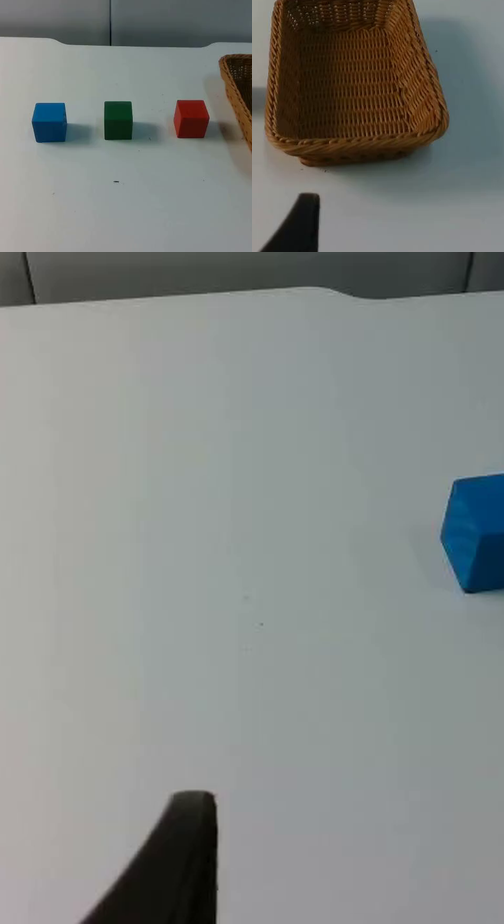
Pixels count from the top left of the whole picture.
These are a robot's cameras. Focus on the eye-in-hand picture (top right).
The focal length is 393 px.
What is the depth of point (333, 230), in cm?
41.3
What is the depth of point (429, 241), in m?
0.402
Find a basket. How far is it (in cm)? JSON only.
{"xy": [355, 72], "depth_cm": 55.7}
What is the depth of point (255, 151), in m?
0.483
